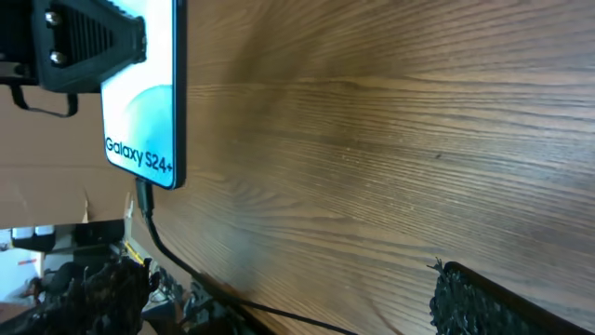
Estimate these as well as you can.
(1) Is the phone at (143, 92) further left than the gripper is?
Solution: Yes.
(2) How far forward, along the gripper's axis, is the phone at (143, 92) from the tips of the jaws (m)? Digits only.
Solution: 0.089
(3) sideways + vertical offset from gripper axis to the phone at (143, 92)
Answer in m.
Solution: 0.081 left and 0.040 up
